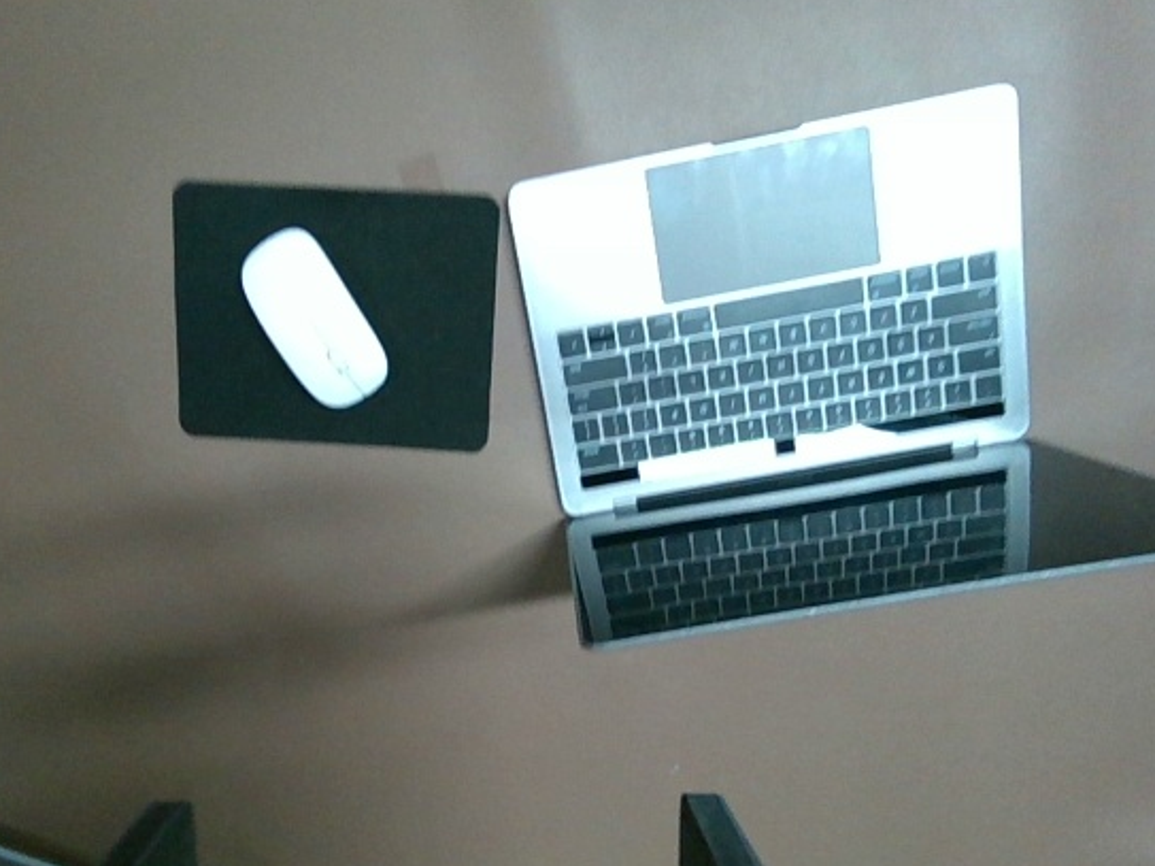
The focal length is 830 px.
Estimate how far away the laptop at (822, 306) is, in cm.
50.7
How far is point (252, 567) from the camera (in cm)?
57.1
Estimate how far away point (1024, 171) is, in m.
0.491
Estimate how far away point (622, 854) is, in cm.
61.1
